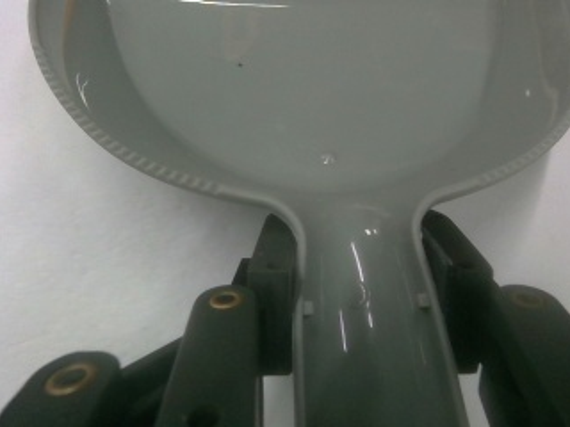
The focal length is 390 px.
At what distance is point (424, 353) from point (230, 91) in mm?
129

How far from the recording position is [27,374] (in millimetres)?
133

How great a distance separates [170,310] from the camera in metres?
0.139

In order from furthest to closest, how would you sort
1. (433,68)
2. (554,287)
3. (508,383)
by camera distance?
(433,68)
(554,287)
(508,383)

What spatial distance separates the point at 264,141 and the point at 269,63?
40 mm

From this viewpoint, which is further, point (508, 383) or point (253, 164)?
point (253, 164)

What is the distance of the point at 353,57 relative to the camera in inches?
6.57

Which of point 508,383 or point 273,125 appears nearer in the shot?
point 508,383

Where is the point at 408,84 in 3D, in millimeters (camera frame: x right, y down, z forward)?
(54, -56, 162)

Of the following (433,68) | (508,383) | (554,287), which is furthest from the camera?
(433,68)

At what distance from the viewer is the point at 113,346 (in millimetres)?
135

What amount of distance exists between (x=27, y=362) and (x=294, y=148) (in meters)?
0.116

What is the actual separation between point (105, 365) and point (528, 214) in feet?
0.512

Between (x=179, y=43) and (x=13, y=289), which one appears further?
(x=179, y=43)

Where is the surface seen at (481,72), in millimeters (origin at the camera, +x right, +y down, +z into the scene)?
(86, -62, 162)

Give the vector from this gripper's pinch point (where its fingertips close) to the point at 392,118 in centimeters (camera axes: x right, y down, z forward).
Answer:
(2.6, -4.7, 4.5)

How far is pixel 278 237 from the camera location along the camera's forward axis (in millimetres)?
89

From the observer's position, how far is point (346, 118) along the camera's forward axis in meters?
0.157

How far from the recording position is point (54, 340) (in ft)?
0.447

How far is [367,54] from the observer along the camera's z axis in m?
0.167

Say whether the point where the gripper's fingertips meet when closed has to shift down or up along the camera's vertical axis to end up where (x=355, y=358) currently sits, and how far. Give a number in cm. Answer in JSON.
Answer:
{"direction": "down", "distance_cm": 2.0}

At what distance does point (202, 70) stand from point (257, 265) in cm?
11.6

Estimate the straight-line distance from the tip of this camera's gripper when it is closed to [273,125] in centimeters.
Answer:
6.4

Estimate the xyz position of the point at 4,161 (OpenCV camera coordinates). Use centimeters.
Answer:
(-10.8, -2.0, 15.9)

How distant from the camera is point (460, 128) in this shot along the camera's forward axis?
155 mm

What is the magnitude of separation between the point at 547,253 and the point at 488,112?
0.061 meters

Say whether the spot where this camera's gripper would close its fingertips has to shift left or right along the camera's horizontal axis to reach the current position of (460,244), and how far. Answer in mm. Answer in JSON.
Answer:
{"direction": "right", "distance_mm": 18}
